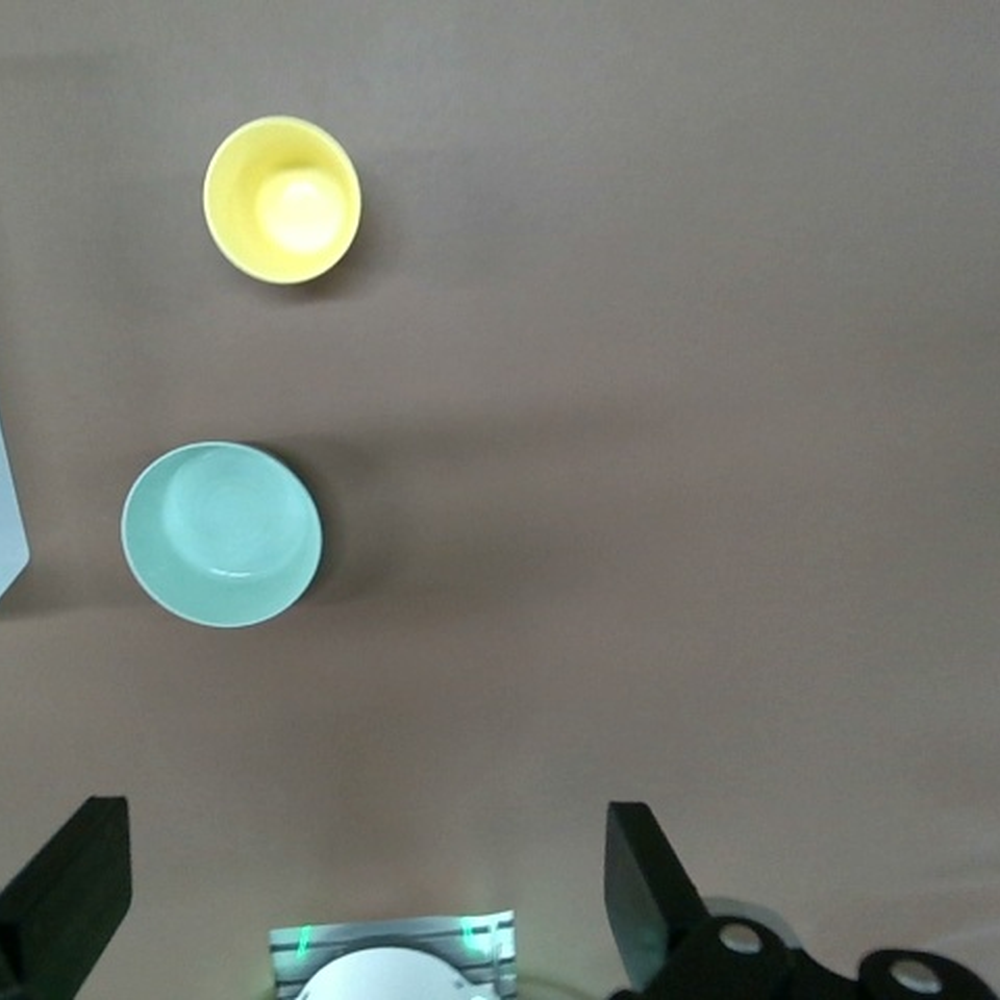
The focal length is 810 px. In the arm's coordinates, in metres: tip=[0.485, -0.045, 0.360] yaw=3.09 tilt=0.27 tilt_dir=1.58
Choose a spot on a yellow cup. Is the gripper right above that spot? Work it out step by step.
Yellow cup: pixel (280, 182)
Going straight down, the gripper lands at: (395, 402)
Error right in the image ≈ -0.061 m
Error up in the image ≈ 0.133 m
Image right, in the arm's axes = (cos(yaw), sin(yaw)) = (cos(3.09), sin(3.09)) = (-0.999, 0.052)
Image up, in the arm's axes = (-sin(yaw), cos(yaw)) = (-0.052, -0.999)
Move = error right × image right + error up × image up = -0.061 × (-0.999, 0.052) + 0.133 × (-0.052, -0.999) = (0.054, -0.136) m
Target = tip + move = (0.485, -0.045) + (0.054, -0.136) = (0.539, -0.181) m
Distance to move = √(0.054² + (-0.136)²) = 0.146 m
Lined up (within 0.02 m)? 0.146 ≥ 0.02, so no
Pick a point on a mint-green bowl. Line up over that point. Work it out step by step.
Mint-green bowl: pixel (219, 521)
Going straight down, the gripper lands at: (395, 402)
Error right in the image ≈ -0.119 m
Error up in the image ≈ -0.075 m
Image right, in the arm's axes = (cos(yaw), sin(yaw)) = (cos(3.09), sin(3.09)) = (-0.999, 0.052)
Image up, in the arm's axes = (-sin(yaw), cos(yaw)) = (-0.052, -0.999)
Move = error right × image right + error up × image up = -0.119 × (-0.999, 0.052) + (-0.075) × (-0.052, -0.999) = (0.123, 0.069) m
Target = tip + move = (0.485, -0.045) + (0.123, 0.069) = (0.608, 0.024) m
Distance to move = √(0.123² + 0.069²) = 0.141 m
Lined up to begin with (within 0.02 m)? 0.141 ≥ 0.02, so no
